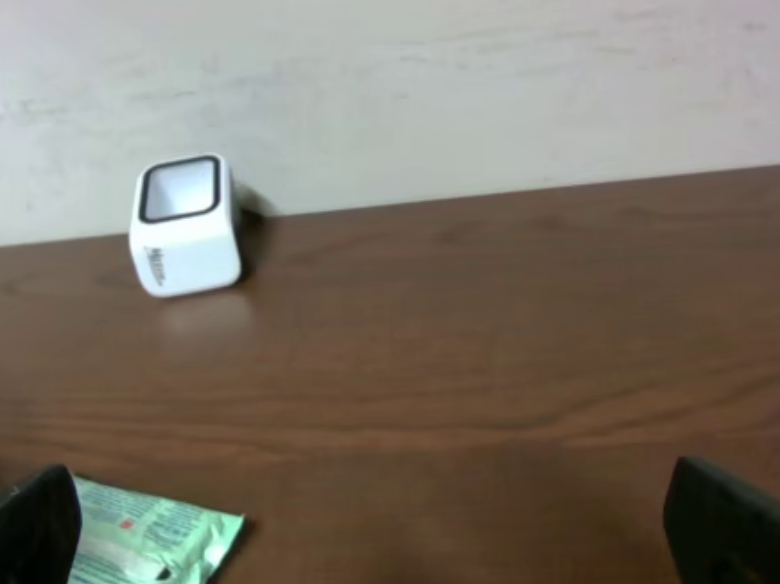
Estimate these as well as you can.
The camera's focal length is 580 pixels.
Which of left or right would make the claim 'the white box-shaped barcode scanner isn't on the gripper's ___' a lie, judging by the camera view? Left
If the white box-shaped barcode scanner were picked up and set down right beside the packet at column 153, row 545, would it have moved mostly toward the camera or away from the camera? Toward the camera
Which of the white box-shaped barcode scanner or the packet at column 153, row 545 sits with a smaller gap to the image's lower border? The packet
To tow the white box-shaped barcode scanner toward the nearer side edge of the picture, do you pull it right? No
To centre the packet at column 153, row 545 by trimming the frame, which side should I trim, left or right? Right
Swiping the packet at column 153, row 545 toward the gripper: right or left, from the camera's view? Right
